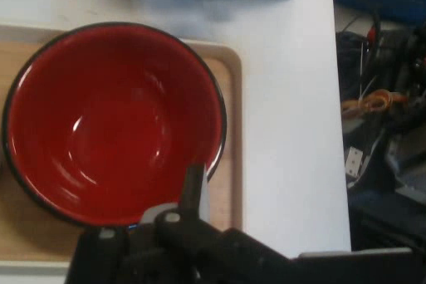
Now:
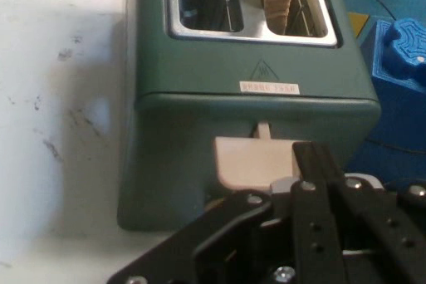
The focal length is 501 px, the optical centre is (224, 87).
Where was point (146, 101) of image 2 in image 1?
out of view
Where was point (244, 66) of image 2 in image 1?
out of view
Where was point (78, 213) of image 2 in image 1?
out of view
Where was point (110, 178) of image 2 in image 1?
out of view
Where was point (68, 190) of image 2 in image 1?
out of view
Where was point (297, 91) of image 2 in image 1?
out of view
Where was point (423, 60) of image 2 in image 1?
out of view
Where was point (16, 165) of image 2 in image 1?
out of view
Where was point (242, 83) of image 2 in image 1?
out of view
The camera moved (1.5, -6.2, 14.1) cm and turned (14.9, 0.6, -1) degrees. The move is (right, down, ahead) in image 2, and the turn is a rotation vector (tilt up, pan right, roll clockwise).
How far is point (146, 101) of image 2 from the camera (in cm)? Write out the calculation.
In image 1: out of view, so can't triangulate
Depth by eye ≈ 23.6 cm
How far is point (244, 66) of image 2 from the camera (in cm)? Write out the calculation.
In image 1: out of view, so can't triangulate
Depth by eye ≈ 25.3 cm
